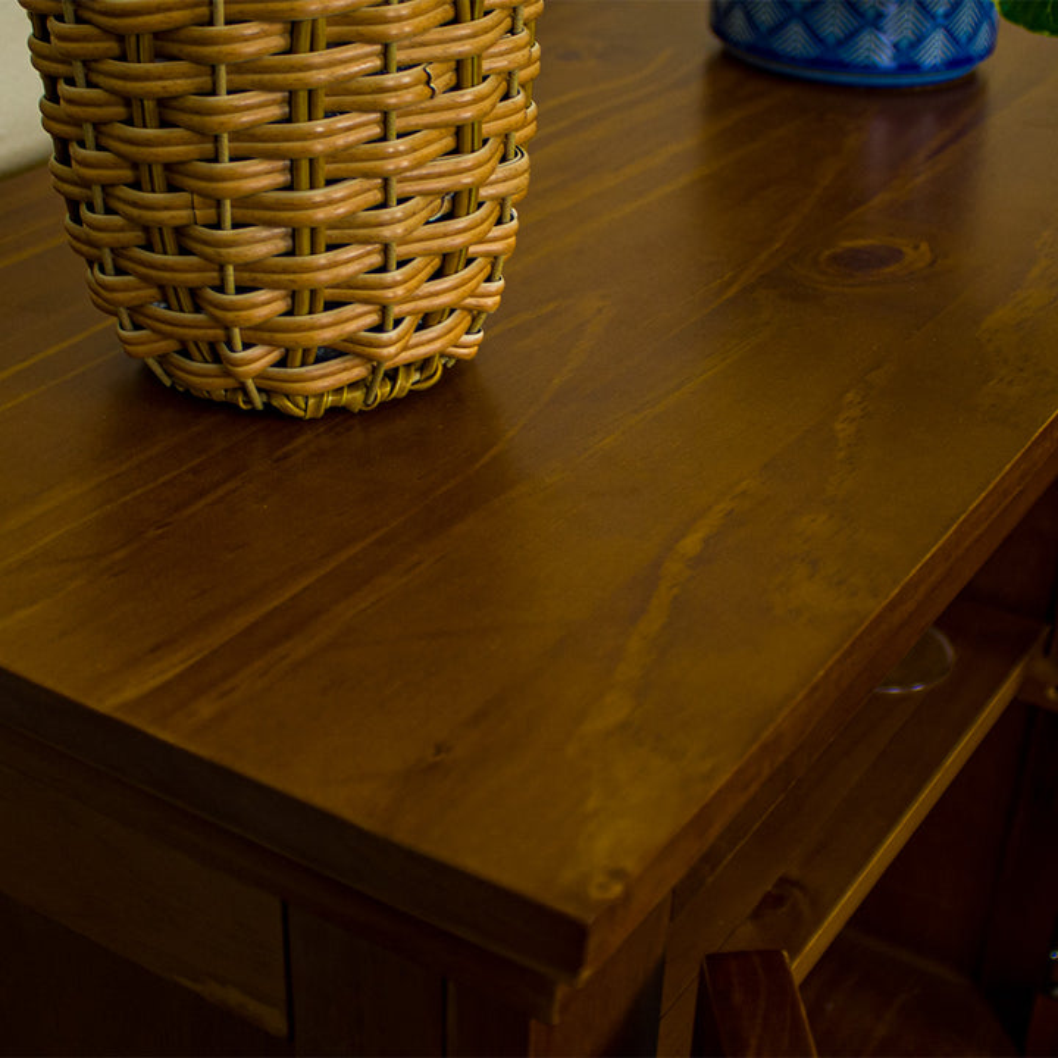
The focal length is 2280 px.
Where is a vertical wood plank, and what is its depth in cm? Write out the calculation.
Location: (359, 995)
Opposite edges: (290, 952), (443, 1045)
Apparent size = √((443 - 290)² + (1045 - 952)²) = 179 px
Physical size ≈ 6.2 cm
Depth = focal length · physical size / apparent size = 2280 · 6.2 / 179 = 79.0 cm
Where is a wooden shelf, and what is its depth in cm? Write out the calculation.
Location: (850, 811)
Opposite edges: (660, 1049), (1026, 622)
Apparent size = √((1026 - 660)² + (1049 - 622)²) = 562 px
Physical size ≈ 27.4 cm
Depth = focal length · physical size / apparent size = 2280 · 27.4 / 562 = 111.2 cm
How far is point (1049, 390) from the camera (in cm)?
94.5
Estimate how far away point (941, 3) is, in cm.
132.9
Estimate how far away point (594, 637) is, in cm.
78.4
